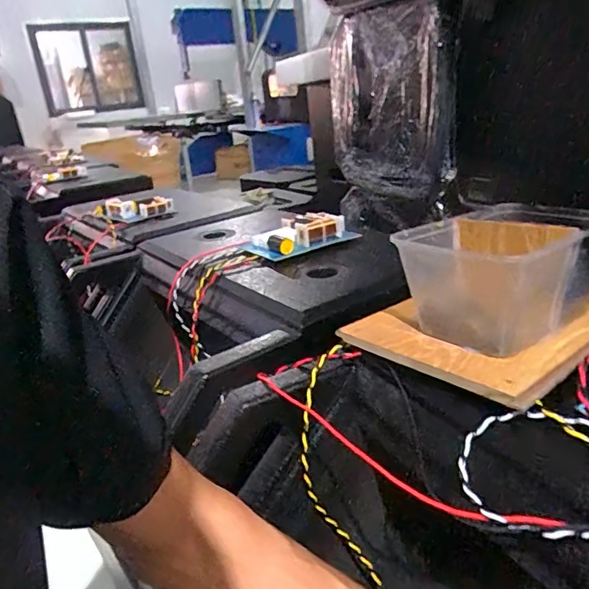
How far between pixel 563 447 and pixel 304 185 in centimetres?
156.9

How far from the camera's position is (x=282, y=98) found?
8.325 ft

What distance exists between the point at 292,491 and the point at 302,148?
6.655 feet

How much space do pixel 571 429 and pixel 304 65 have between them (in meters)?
1.22

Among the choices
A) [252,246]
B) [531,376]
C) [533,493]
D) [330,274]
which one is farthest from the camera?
[252,246]

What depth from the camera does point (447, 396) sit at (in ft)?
1.21

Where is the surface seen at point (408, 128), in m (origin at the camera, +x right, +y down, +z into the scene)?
(0.218, -0.318, 0.964)

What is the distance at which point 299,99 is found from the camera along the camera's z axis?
8.006 ft

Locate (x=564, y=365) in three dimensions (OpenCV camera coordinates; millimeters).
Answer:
(190, 50, 354)

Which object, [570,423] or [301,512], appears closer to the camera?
[570,423]

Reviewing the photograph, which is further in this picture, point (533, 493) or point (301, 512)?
point (301, 512)

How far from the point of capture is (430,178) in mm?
959

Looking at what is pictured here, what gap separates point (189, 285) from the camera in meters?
0.70

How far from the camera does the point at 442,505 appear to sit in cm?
30.7

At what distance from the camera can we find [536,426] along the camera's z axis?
323 mm

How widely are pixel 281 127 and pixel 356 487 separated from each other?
2.01 m

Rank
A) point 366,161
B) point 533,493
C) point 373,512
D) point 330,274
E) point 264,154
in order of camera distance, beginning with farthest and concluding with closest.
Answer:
point 264,154 → point 366,161 → point 330,274 → point 373,512 → point 533,493

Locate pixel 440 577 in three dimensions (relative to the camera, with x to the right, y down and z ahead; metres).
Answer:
(0.138, 0.267, 0.474)

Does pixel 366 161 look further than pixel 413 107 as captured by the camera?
Yes

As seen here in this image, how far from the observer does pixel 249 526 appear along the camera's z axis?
1.201ft

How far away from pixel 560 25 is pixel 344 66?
443 millimetres

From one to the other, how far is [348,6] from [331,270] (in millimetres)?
642

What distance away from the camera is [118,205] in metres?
0.98
